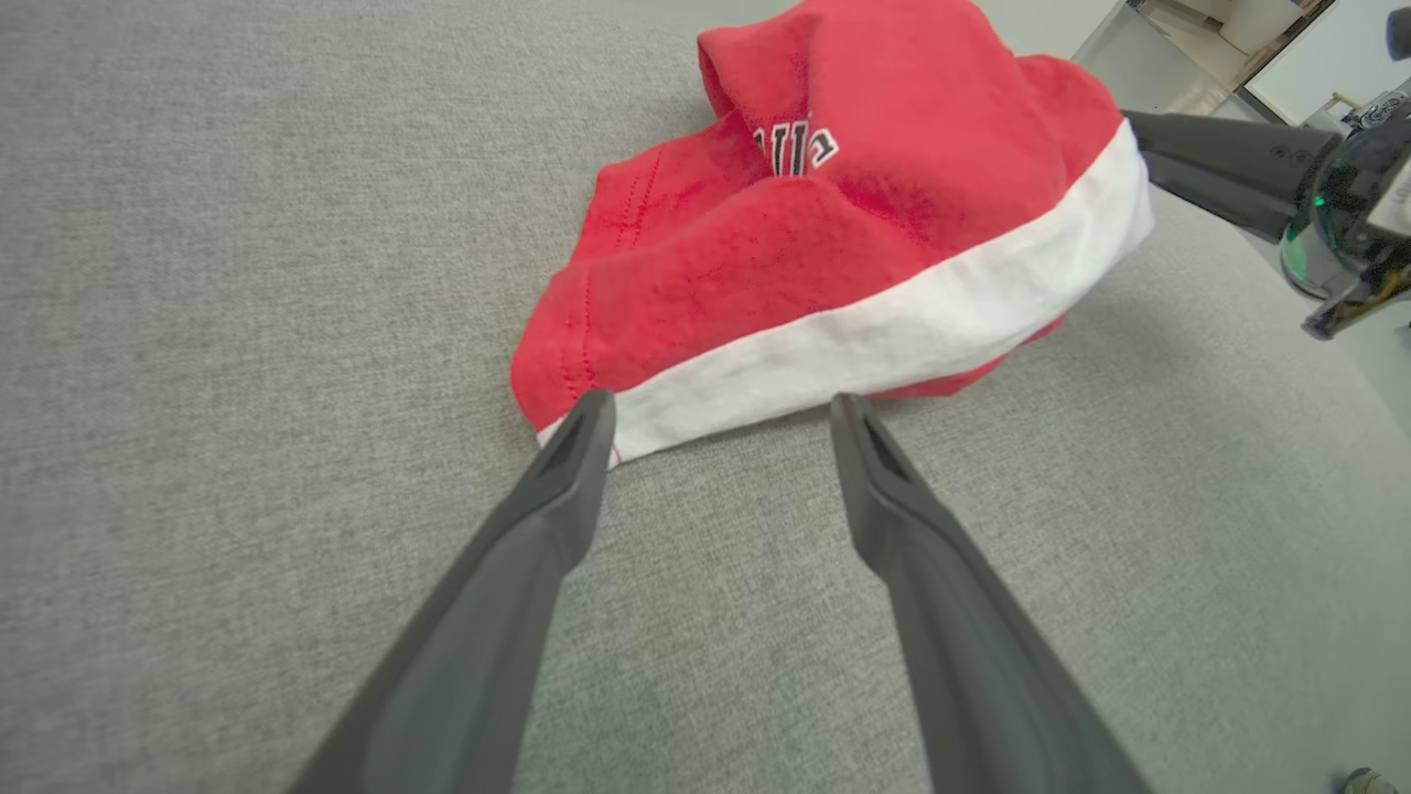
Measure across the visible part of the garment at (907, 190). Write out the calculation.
Actual span ≈ 19.1 cm
Endpoints: (570, 260), (1136, 144)
Span in pixels = √((1136 - 570)² + (260 - 144)²) = 578 px
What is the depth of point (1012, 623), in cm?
6.2
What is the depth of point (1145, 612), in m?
0.18
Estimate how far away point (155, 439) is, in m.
0.11
